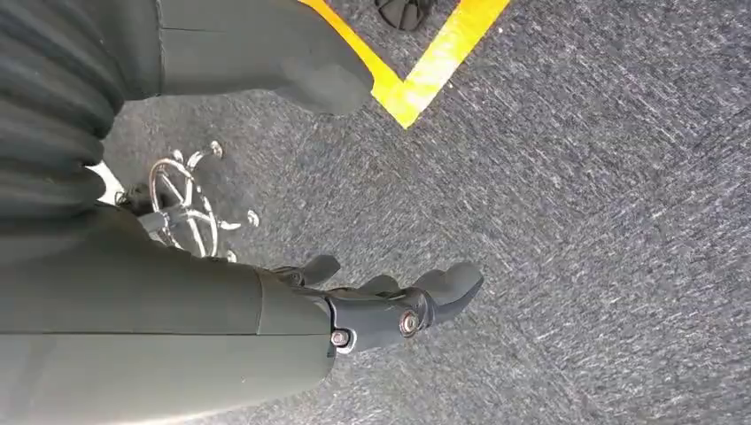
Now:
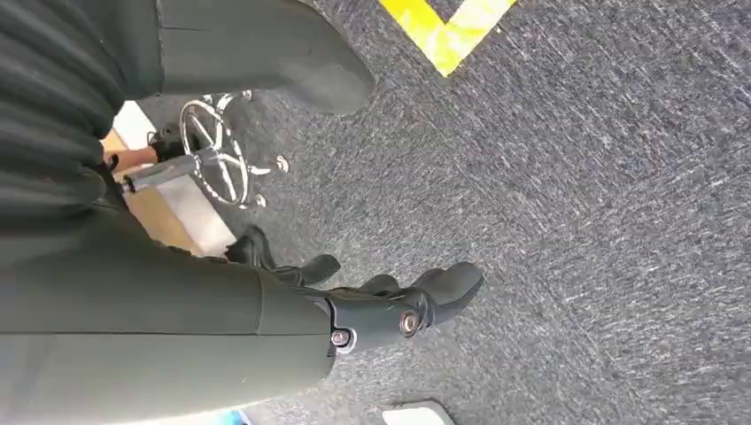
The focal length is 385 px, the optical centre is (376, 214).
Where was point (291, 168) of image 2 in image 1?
[262, 222]
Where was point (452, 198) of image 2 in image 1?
[421, 243]
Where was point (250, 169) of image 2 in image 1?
[220, 224]
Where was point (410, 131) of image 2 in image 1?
[376, 180]
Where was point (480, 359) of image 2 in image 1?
[460, 410]
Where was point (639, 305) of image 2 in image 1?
[607, 338]
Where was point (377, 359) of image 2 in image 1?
[355, 420]
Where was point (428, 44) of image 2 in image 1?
[388, 100]
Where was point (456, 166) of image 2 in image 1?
[422, 211]
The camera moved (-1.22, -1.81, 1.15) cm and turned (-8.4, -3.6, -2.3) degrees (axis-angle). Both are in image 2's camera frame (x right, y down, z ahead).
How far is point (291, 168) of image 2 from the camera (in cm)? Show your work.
In image 1: (262, 222)
Lens distortion: small
Without the rotation = (262, 222) rotated by (8.4, 3.6, 2.3) degrees = (288, 162)
Disparity in y = 162 - 168 = -6 px, too small to triangulate
Depth by eye ≈ 98.8 cm
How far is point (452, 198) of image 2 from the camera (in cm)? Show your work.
In image 1: (421, 243)
Lens distortion: small
Without the rotation = (421, 243) rotated by (8.4, 3.6, 2.3) degrees = (446, 189)
Disparity in y = 189 - 198 = -9 px, too small to triangulate
Depth by eye ≈ 72.4 cm
